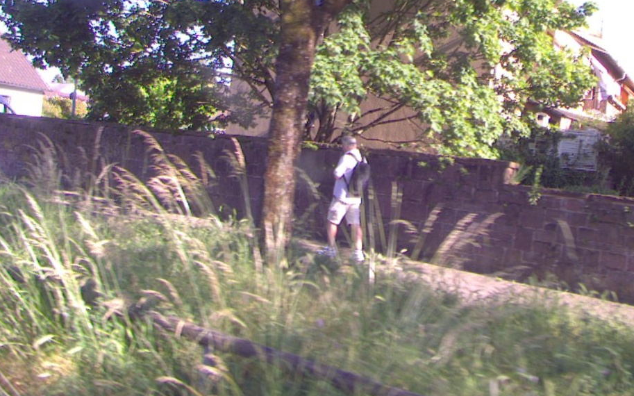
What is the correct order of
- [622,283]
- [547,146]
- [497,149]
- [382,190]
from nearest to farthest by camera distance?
1. [622,283]
2. [382,190]
3. [497,149]
4. [547,146]

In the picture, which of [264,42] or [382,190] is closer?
[382,190]

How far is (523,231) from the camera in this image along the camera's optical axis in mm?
9176

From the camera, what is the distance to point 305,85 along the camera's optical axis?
20.7 feet

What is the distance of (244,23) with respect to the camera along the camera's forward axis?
444 inches

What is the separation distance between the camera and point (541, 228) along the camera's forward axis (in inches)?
356

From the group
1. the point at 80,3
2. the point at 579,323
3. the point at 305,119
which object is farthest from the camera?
the point at 80,3

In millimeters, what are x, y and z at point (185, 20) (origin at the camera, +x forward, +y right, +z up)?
(11775, -2178, 2889)

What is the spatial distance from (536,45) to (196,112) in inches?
408

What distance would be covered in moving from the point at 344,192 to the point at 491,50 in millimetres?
4742

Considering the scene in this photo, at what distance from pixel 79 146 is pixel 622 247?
1129cm

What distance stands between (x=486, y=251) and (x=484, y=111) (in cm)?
384

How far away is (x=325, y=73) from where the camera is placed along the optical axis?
1010 cm

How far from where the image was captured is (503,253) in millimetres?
9300

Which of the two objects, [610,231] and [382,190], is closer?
[610,231]

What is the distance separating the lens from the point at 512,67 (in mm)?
16679

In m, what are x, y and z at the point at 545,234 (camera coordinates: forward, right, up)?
(8.98, 3.09, -0.47)

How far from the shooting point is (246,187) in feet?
40.0

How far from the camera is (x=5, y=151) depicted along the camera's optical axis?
1675 centimetres

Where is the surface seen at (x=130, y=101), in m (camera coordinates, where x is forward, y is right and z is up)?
(18.10, -4.72, 2.40)

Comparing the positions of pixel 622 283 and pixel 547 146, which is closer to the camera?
pixel 622 283

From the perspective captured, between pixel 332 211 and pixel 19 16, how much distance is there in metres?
7.54

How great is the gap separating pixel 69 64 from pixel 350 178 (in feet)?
25.6
